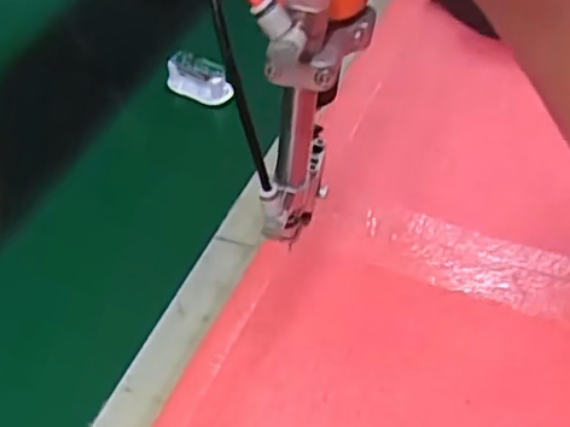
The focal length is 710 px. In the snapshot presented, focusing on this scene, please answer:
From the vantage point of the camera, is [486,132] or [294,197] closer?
[294,197]

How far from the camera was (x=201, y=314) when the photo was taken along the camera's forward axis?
42.4 cm

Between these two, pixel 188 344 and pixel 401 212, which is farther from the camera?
pixel 401 212

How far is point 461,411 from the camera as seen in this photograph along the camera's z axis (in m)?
0.374

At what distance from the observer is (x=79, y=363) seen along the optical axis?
0.865m

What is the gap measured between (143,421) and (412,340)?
15.6 centimetres

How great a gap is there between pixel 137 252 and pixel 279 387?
0.492 meters

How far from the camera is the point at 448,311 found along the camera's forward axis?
413 millimetres

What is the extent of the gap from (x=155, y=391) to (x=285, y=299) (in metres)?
0.093

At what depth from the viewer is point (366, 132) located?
20.40 inches

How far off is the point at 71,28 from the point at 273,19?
0.933 metres

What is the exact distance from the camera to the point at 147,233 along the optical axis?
2.713ft

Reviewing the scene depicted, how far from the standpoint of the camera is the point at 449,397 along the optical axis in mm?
380

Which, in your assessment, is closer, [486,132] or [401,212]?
[401,212]

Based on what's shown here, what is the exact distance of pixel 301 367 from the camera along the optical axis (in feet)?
1.274

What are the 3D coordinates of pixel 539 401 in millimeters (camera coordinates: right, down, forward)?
(130, 98, 376)

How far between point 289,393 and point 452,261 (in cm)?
13.2

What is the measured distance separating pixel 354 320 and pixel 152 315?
0.507 m

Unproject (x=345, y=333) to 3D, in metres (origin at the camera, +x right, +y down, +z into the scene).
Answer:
(0.034, 0.068, 0.403)

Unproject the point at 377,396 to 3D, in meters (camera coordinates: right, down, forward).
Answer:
(0.049, 0.098, 0.378)

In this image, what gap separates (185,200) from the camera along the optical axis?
0.808 metres

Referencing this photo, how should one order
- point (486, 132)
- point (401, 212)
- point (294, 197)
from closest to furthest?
point (294, 197), point (401, 212), point (486, 132)

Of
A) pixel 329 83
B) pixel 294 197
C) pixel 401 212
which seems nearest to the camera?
pixel 329 83
